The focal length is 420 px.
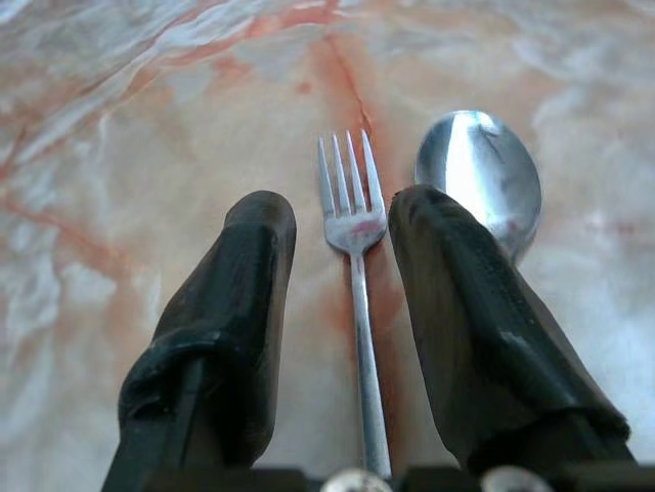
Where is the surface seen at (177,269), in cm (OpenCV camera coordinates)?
(-5.7, 1.0, 15.8)

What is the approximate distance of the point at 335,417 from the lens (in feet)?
0.351

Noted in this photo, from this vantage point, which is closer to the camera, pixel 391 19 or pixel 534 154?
pixel 534 154

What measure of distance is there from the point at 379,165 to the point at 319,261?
0.162 ft

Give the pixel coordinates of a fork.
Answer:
(350, 220)

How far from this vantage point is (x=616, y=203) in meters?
0.125

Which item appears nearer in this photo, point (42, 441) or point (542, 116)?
point (42, 441)

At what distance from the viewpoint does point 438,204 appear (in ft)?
0.318

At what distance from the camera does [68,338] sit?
0.495ft

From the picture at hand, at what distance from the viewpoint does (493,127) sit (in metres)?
0.137

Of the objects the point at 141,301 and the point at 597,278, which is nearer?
the point at 597,278

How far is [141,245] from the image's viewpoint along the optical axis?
6.80 inches

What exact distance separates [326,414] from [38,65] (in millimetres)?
441

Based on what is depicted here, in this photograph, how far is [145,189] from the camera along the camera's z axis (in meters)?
0.199

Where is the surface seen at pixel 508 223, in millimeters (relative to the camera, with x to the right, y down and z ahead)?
(55, -6, 123)

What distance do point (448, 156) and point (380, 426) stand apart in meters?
0.086

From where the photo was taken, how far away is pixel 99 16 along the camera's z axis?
43.6 cm

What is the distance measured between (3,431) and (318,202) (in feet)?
0.426
